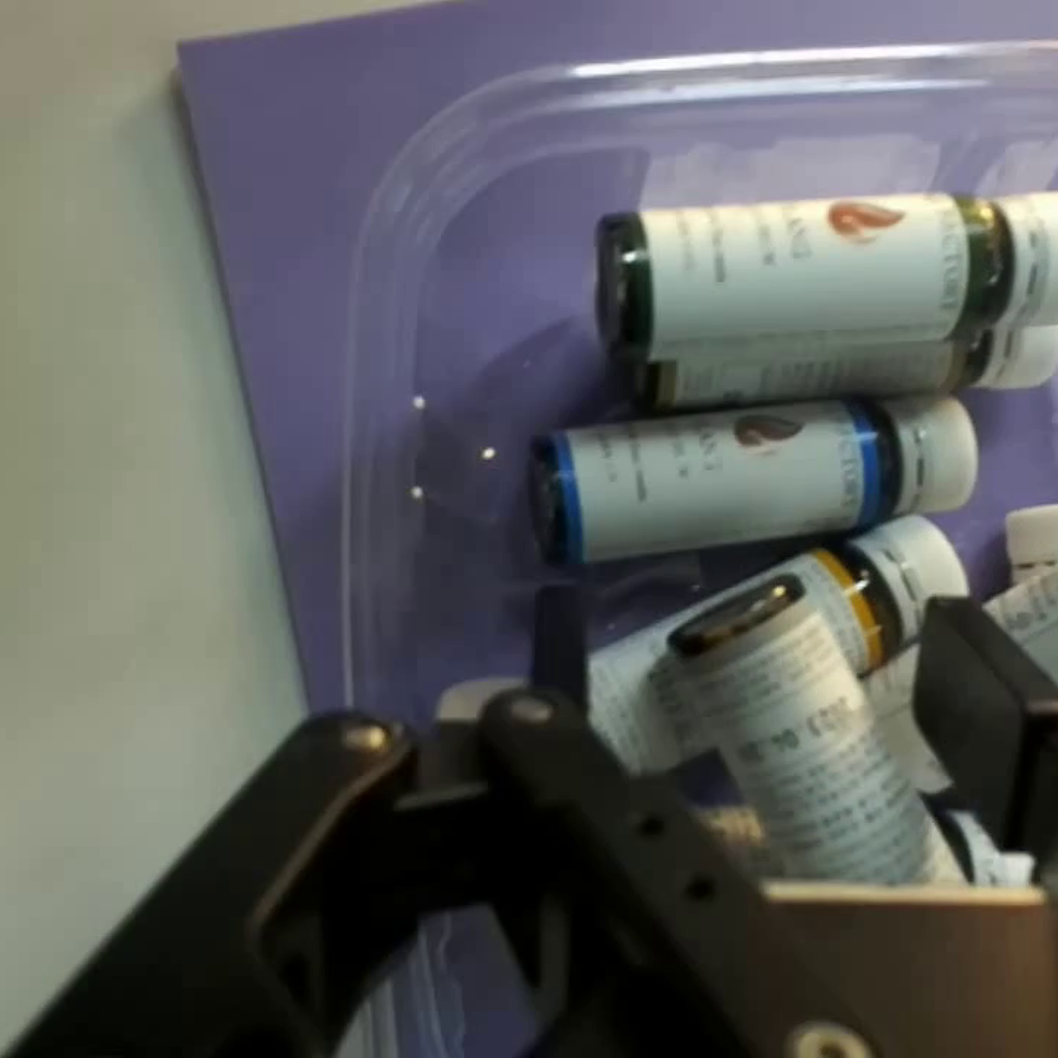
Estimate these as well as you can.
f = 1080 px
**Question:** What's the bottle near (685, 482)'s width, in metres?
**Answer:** Probably around 0.022 m.

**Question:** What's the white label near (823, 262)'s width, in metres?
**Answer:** Probably around 0.020 m.

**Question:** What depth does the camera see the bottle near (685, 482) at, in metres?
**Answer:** 0.179 m from the camera.

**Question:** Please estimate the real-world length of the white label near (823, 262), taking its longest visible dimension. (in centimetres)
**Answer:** around 5.1 cm

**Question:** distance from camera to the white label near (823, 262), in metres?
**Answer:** It's roughly 0.167 m from the lens.

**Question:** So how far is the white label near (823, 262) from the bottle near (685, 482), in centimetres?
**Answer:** Estimated: 4.1 cm.

